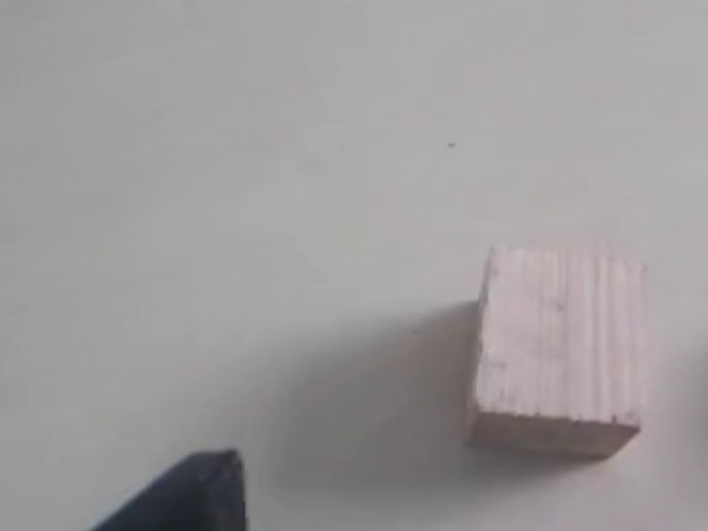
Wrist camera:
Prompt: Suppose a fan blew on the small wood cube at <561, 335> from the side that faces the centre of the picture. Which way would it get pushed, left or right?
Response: Right.

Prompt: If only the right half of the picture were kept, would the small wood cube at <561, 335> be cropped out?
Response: No.

